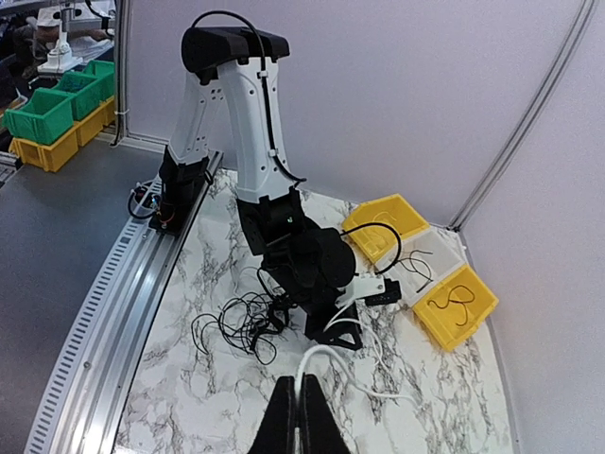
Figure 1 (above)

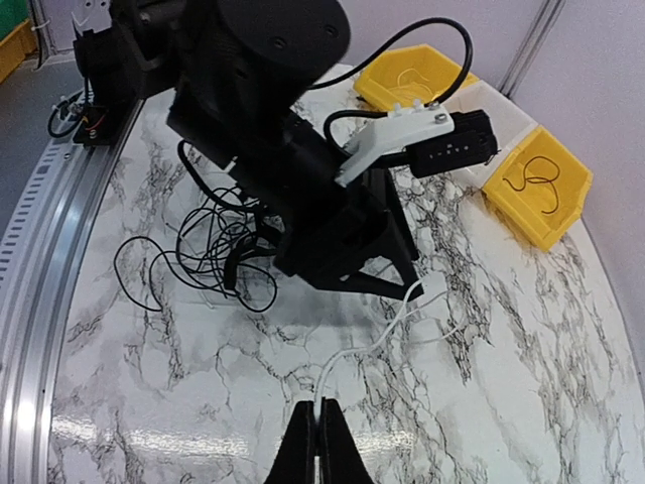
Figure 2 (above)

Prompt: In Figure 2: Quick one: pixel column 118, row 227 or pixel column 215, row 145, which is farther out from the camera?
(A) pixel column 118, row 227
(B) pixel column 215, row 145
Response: A

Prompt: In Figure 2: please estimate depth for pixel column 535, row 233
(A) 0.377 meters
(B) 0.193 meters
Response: A

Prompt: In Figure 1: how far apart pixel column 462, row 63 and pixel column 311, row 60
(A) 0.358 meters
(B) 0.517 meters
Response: A

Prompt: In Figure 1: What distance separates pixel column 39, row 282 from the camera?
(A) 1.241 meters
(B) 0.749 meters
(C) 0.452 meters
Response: C

